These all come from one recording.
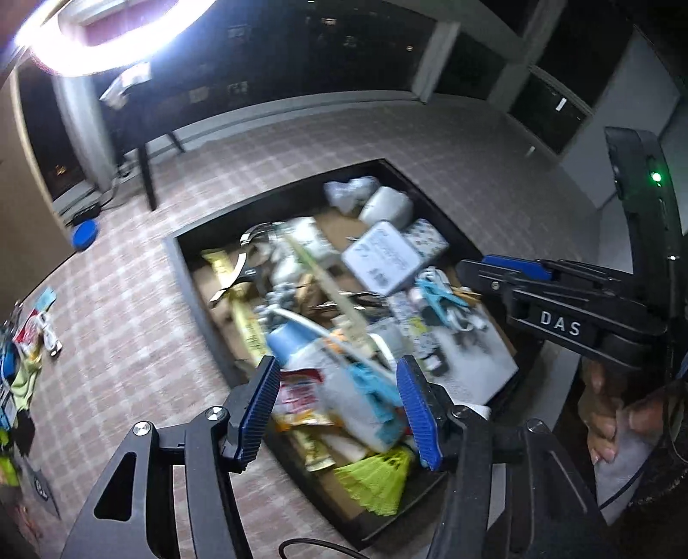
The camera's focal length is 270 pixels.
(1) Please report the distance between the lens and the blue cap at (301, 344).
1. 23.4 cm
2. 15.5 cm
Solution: 1.
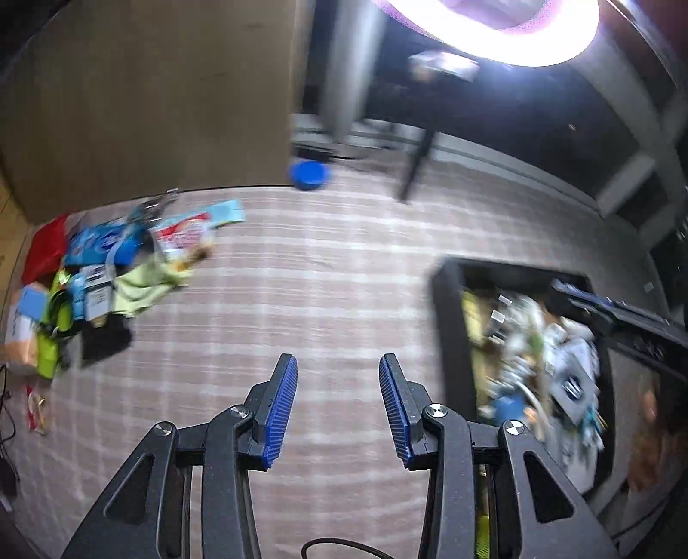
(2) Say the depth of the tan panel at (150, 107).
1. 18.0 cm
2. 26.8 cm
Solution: 1.
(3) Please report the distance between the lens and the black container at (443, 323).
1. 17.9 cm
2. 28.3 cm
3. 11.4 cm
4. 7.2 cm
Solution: 2.
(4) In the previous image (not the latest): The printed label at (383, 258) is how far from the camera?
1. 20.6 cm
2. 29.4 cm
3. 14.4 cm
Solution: 2.
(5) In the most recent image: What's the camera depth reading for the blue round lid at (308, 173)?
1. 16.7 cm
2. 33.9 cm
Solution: 2.
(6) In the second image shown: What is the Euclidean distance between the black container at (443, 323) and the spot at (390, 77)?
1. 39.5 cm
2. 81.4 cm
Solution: 1.
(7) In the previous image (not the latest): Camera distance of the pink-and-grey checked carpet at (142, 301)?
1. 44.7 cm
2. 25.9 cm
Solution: 2.
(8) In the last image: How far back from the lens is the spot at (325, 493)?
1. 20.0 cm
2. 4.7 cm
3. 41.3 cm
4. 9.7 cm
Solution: 1.
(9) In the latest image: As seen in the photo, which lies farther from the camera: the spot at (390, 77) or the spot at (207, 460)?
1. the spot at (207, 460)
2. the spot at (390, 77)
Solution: 2.
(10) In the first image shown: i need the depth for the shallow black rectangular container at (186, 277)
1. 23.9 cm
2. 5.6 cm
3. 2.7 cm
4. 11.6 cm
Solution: 1.
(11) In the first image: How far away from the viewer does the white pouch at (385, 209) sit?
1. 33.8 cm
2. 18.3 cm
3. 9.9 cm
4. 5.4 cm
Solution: 1.
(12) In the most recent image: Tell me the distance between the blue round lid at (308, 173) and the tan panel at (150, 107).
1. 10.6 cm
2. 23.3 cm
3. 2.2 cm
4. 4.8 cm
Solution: 2.
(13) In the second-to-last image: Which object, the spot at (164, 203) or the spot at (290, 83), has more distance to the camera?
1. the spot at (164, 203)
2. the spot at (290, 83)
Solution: 2.
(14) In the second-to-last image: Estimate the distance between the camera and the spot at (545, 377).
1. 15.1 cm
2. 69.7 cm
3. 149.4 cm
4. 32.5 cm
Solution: 4.
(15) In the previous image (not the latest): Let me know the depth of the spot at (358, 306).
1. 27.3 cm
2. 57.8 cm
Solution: 1.
